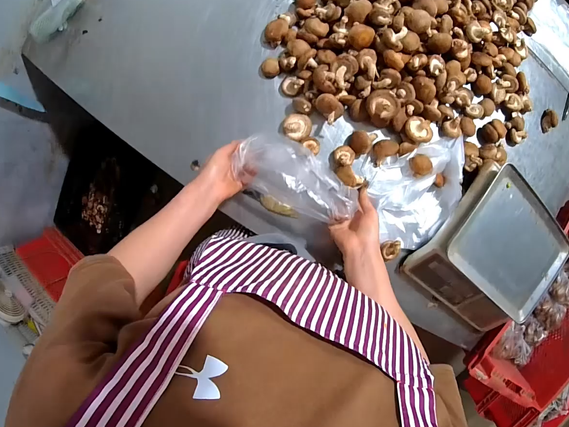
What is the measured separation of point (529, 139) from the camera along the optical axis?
0.537 m

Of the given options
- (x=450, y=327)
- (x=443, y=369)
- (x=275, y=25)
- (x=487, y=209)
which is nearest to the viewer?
(x=443, y=369)

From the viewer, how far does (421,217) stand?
1.895 ft

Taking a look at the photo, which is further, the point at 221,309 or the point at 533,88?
the point at 533,88

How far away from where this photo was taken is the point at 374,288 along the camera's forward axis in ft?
1.474

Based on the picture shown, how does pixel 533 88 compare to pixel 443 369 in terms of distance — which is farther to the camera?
pixel 533 88

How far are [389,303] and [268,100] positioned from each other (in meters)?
0.458

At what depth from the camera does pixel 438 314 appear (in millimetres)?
624

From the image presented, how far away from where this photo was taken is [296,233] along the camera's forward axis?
63.7cm

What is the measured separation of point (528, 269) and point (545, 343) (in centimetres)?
109.5

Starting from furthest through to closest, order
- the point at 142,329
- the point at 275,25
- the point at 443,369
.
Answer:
the point at 275,25
the point at 443,369
the point at 142,329

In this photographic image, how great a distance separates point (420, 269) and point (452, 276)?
77 millimetres

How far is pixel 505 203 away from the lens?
47.4 cm

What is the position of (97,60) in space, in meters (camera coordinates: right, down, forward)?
(-0.517, -0.392, 0.600)

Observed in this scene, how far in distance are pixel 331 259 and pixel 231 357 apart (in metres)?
0.463

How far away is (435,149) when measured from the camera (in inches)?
21.32

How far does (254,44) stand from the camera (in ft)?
1.888

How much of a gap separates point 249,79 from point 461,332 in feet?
2.637

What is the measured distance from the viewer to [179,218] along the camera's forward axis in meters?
0.442

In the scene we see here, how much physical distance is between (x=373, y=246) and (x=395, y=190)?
15.2cm

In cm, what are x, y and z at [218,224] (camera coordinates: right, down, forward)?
(-16.6, 2.9, 74.0)

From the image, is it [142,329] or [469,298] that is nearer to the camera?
[142,329]

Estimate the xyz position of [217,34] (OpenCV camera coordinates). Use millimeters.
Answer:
(-167, -404, 579)
